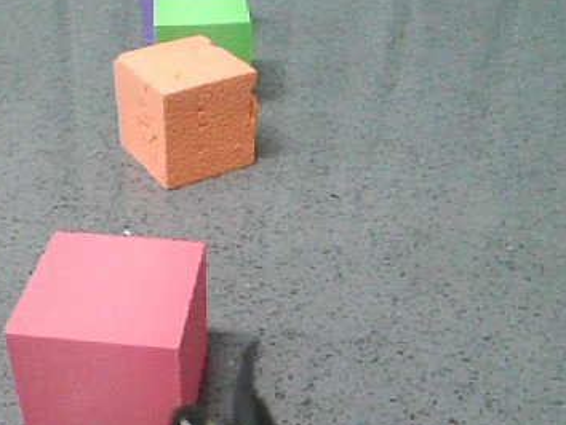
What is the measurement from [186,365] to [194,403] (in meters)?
0.034

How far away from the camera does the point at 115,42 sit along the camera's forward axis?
2.027ft

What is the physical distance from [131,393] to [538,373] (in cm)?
17.3

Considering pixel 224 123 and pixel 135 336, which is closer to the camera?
pixel 135 336

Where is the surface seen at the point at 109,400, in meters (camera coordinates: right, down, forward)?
(-0.062, 0.067, 0.276)

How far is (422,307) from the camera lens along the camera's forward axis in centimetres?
37.2

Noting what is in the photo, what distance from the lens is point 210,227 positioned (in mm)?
418

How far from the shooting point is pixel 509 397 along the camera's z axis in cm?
32.9

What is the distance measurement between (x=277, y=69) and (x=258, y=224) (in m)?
0.195

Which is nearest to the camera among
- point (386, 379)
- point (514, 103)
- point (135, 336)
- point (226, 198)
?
point (135, 336)

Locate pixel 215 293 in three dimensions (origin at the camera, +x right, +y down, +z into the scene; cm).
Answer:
(-3.2, 3.9, 37.4)

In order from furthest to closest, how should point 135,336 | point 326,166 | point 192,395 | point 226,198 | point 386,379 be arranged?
point 326,166 > point 226,198 > point 386,379 > point 192,395 > point 135,336

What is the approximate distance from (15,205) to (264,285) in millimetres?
153

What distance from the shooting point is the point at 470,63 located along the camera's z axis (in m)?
0.598

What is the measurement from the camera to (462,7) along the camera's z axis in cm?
69.2

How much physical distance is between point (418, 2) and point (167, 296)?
496 mm

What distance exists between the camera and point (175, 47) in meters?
0.464

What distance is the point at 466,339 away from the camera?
1.167 feet

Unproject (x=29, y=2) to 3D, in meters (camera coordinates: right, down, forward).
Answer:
(-0.223, -0.185, 0.686)

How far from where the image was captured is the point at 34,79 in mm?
560

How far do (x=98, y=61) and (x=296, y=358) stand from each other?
338 millimetres

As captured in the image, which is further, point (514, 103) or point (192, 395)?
point (514, 103)

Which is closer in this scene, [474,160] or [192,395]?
[192,395]
